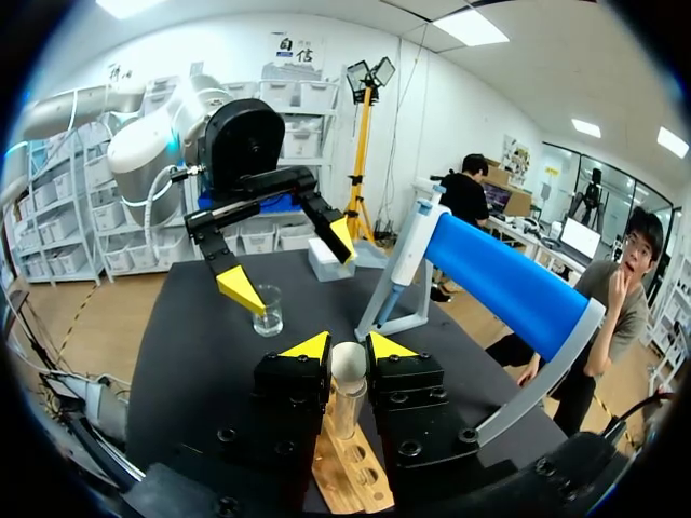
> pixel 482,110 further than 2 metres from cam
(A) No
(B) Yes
B
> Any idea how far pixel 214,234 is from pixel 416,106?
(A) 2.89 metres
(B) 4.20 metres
A
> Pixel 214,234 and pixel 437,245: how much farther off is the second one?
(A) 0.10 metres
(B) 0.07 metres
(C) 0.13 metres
C
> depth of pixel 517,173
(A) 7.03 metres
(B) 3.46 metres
B
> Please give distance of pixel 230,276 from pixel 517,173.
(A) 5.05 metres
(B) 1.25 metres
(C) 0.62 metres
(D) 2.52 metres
A
